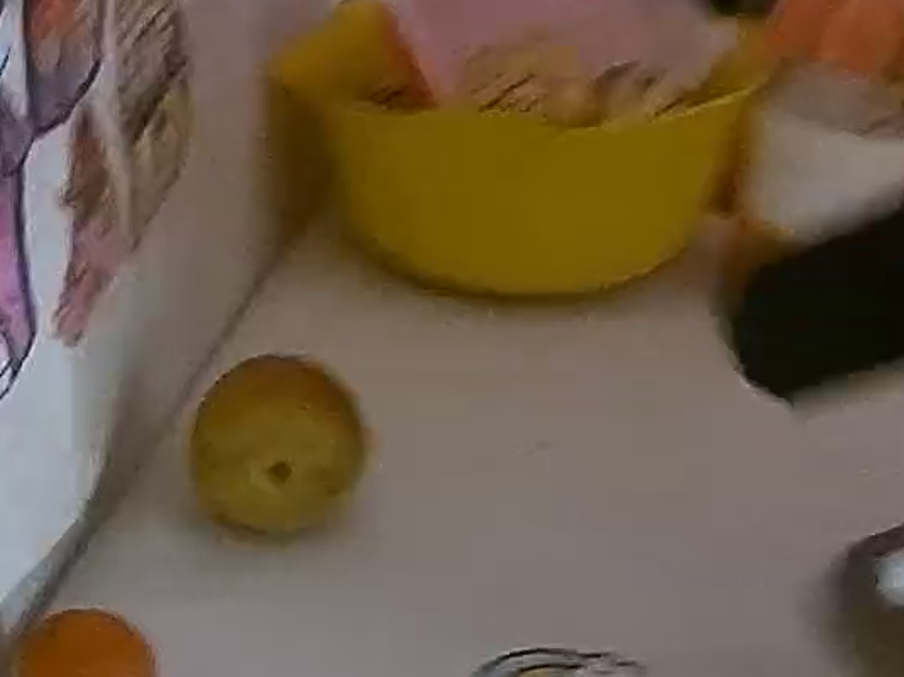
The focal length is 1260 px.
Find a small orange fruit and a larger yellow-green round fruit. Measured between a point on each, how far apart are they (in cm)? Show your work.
Small orange fruit: pixel (88, 671), depth: about 28.6 cm
Larger yellow-green round fruit: pixel (275, 442), depth: about 34.8 cm
Offset across the image: about 6.7 cm
Depth offset = 34.8 - 28.6 = 6.2 cm
Distance = sqrt(offset across the image^2 + depth offset^2) = sqrt(6.7^2 + 6.2^2) = 9.1 cm
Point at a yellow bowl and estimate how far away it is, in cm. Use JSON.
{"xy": [529, 176], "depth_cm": 46.7}
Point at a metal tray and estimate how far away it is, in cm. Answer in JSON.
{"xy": [901, 574], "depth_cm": 35.1}
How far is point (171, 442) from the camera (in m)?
0.421
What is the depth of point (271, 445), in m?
0.348
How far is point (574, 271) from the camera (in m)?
0.510
